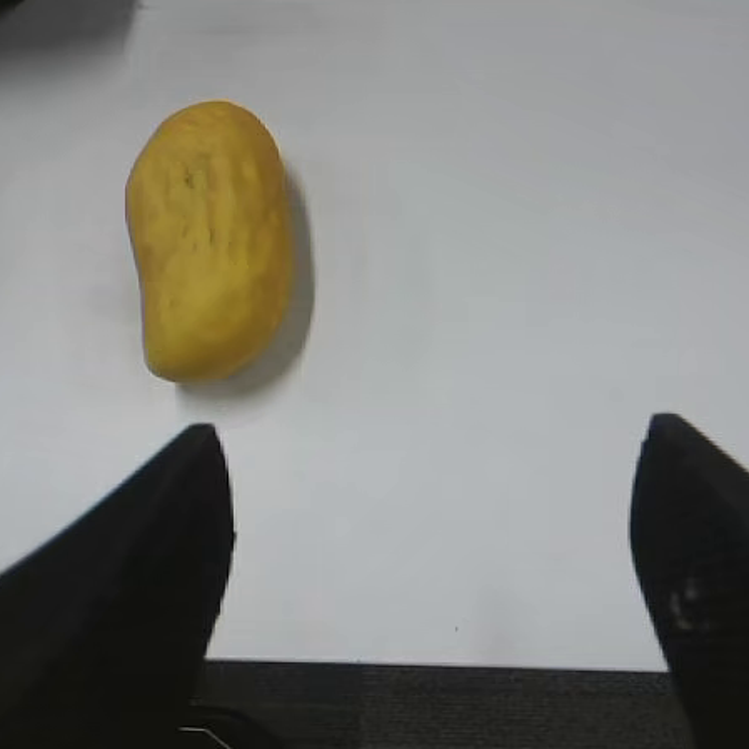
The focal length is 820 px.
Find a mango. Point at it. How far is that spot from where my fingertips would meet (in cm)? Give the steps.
Where the fingertips would meet: pixel (437, 489), depth ~ 12.1 cm
Mango: pixel (206, 185), depth ~ 30.5 cm
Forward = object depth - fingertip depth = 30.5 - 12.1 = 18.4 cm
Right of the fingertips ~ -8.8 cm
Down from the fingertips ~ -7.5 cm
Distance = sqrt(forward**2 + right**2 + down**2) = sqrt(18.4**2 + (-8.8)**2 + (-7.5)**2) = 21.7 cm
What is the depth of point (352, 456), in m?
0.320
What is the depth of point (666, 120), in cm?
39.1
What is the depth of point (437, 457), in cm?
32.2
